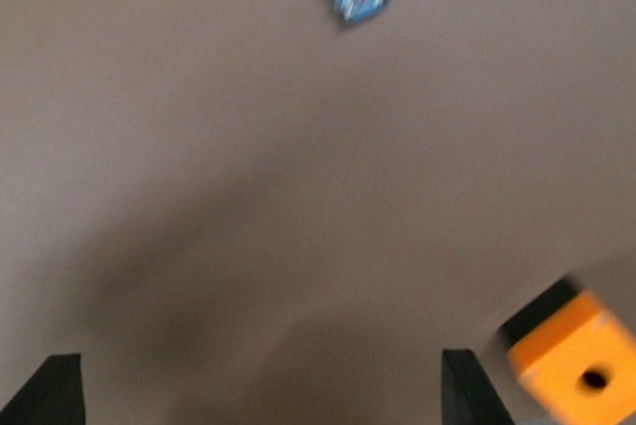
What advance is still needed to bring the fingertips level with the orange box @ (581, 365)? Use a full sentence.
Depth-wise, along the approach, the orange box lies in front of the fingers by 25.1 cm.
How do I reposition the tool tip sideways and up or down so it's aimed at the orange box? Use a full sentence.
You point straight at the orange box after moving 21.0 cm right and 13.1 cm down.
